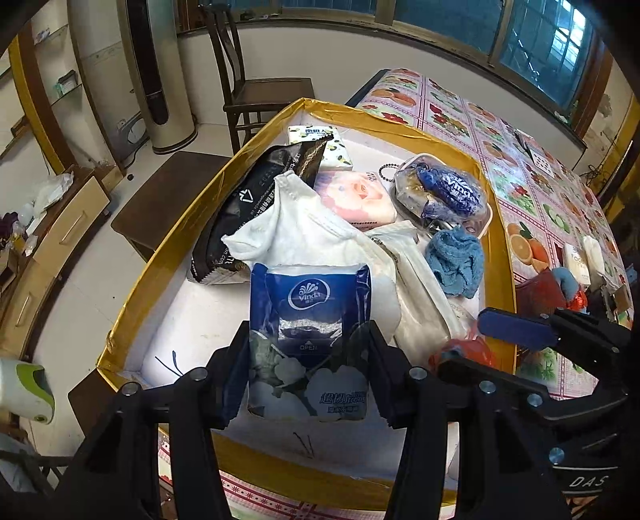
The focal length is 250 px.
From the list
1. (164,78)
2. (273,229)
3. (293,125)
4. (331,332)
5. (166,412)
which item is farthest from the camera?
(164,78)

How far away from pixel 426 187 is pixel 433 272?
68 millimetres

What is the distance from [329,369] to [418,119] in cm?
40.4

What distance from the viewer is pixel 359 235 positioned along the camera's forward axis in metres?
0.142

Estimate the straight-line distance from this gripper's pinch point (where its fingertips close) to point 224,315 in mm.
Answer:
59

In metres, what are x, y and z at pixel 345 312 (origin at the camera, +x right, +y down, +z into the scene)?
(0.016, 0.021, 0.102)

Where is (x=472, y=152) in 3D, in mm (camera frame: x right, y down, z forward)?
(276, -185, 316)

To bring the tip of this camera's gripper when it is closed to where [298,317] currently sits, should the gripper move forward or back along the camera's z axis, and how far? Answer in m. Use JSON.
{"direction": "back", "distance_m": 0.029}

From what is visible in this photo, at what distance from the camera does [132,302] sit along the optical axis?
0.111 meters

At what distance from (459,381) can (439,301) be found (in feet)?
0.190

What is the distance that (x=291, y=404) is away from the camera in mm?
93

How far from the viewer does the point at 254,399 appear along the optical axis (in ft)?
0.307

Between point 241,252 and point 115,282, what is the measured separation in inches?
49.00

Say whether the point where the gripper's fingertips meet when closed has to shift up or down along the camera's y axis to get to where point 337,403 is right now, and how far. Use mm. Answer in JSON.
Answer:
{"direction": "down", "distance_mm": 26}

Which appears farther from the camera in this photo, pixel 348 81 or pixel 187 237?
pixel 348 81

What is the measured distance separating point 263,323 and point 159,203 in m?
0.662

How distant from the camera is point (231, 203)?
0.144 meters

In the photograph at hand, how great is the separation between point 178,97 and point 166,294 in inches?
70.18

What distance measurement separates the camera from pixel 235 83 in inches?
36.06

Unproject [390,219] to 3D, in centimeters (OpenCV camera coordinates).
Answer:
(6.2, -3.2, 17.7)

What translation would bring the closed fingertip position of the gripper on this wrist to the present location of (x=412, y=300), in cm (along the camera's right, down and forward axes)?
(6.3, -1.2, 0.8)

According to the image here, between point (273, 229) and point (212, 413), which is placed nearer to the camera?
point (212, 413)

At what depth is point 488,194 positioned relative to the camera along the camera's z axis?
0.196 m

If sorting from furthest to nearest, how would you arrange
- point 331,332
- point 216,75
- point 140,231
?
1. point 216,75
2. point 140,231
3. point 331,332

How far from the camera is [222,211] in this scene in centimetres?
14.2

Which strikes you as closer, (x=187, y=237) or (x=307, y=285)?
(x=307, y=285)

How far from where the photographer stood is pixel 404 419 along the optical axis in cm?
6.3
